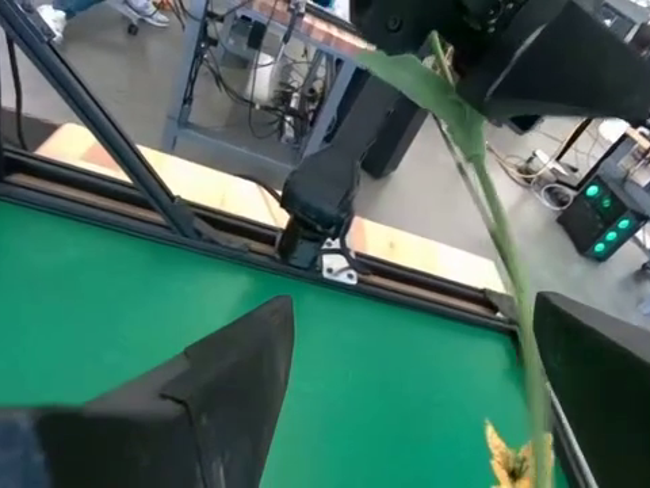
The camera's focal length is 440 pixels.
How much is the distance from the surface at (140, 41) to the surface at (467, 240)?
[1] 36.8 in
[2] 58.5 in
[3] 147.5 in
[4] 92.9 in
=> 4
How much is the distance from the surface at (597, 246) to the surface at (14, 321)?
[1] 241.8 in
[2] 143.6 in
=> 2
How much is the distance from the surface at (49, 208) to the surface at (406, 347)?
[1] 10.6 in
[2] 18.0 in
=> 2
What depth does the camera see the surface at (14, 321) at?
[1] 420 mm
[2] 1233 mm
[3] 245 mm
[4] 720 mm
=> 1
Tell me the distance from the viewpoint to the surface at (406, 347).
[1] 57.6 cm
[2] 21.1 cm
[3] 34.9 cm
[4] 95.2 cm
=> 1
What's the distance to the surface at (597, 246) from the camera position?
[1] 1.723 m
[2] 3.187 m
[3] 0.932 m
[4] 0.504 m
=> 2
